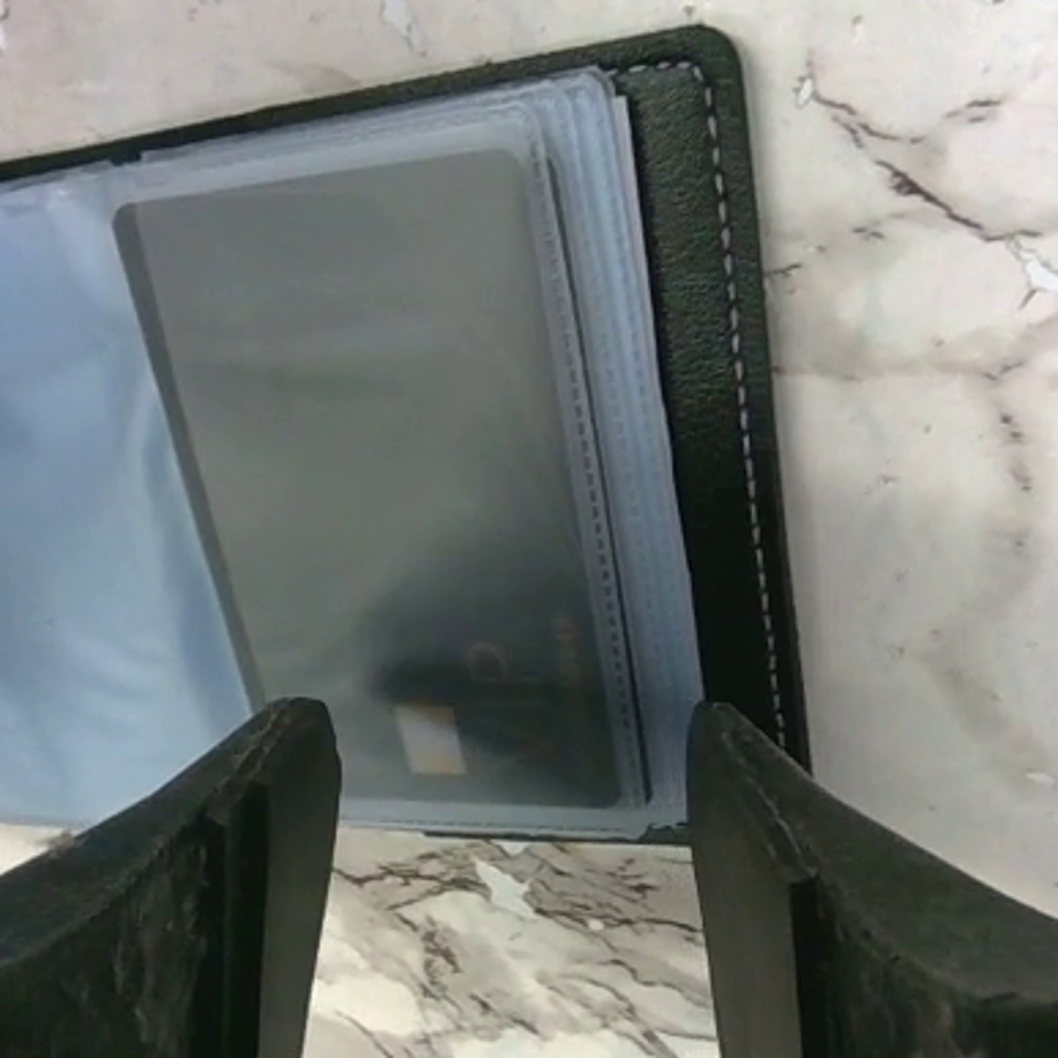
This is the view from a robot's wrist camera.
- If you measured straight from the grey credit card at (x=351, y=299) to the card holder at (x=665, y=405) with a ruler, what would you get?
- Roughly 4.0cm
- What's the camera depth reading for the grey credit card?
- Roughly 14.1cm
